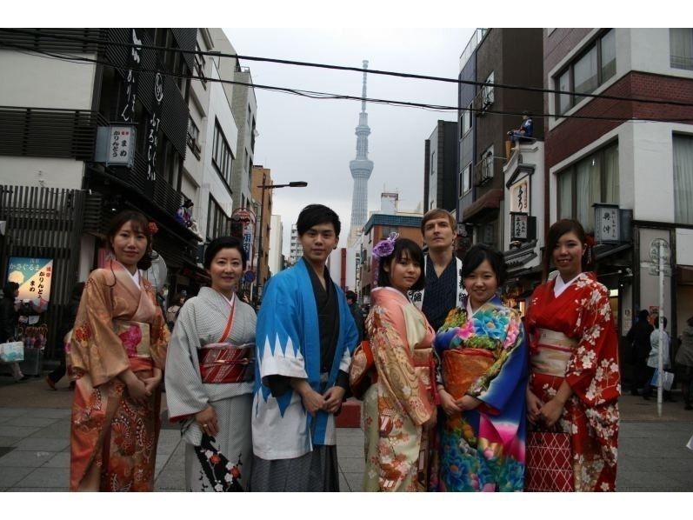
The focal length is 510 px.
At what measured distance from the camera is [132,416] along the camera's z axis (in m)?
2.83

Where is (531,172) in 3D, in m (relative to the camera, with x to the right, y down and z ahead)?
(5.91, -2.79, 16.32)

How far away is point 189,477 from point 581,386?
2112 millimetres

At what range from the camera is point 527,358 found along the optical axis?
282cm

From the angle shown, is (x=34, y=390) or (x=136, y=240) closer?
(x=136, y=240)

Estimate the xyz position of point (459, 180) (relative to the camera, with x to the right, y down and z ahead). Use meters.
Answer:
(5.62, -3.95, 25.42)

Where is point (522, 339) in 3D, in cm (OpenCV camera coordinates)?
(95, 43, 275)

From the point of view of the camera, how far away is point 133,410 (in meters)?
2.83

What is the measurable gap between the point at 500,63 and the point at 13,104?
1633 cm

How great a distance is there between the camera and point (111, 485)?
2.74 m

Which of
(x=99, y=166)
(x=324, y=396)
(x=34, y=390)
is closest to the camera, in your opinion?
(x=324, y=396)

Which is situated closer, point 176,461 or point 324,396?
point 324,396

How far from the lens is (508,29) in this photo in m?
19.4

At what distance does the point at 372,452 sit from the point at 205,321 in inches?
44.9

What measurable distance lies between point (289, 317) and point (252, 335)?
38 cm

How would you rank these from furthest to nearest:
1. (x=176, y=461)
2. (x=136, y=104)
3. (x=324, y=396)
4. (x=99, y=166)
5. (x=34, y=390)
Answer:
(x=136, y=104) > (x=99, y=166) > (x=34, y=390) > (x=176, y=461) > (x=324, y=396)

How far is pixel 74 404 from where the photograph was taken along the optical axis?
275cm

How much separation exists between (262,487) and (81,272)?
9.89 metres

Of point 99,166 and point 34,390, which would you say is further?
point 99,166

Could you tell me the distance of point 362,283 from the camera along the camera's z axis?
192ft

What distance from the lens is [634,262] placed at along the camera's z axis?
1098 centimetres

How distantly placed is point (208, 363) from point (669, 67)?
42.0ft

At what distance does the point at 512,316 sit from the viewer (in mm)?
2810
